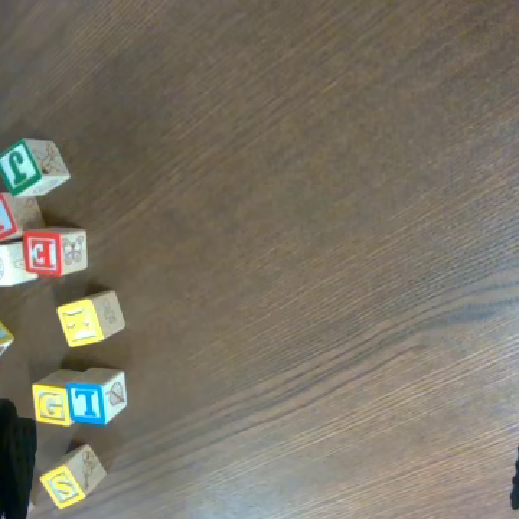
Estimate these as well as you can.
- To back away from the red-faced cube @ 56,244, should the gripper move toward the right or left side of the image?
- Right.
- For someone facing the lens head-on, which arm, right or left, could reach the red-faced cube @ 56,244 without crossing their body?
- Right.
